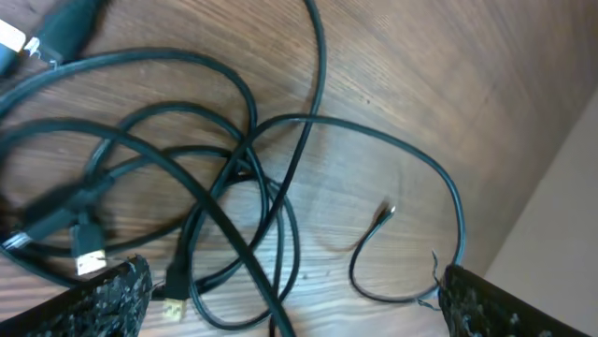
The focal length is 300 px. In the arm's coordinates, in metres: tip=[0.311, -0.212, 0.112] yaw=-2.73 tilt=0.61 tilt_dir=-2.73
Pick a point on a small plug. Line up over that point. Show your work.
Small plug: at (57, 45)
Spot straight below the gripper: (182, 150)
Gap right in the image: about -0.046 m
Gap up in the image: about 0.063 m
Image right, in the arm's axes = (cos(yaw), sin(yaw)) = (cos(-2.73), sin(-2.73)) = (-0.916, -0.400)
Image up, in the arm's axes = (-sin(yaw), cos(yaw)) = (0.400, -0.916)
Move = gap right * image right + gap up * image up = -0.046 * (-0.916, -0.400) + 0.063 * (0.400, -0.916) = (0.067, -0.039) m
New position = tip + move = (0.311, -0.212) + (0.067, -0.039) = (0.378, -0.251) m
Length of the move = sqrt(0.067^2 + (-0.039)^2) = 0.078 m
Lined up before moving (within 0.02 m)? 0.078 >= 0.02, so no
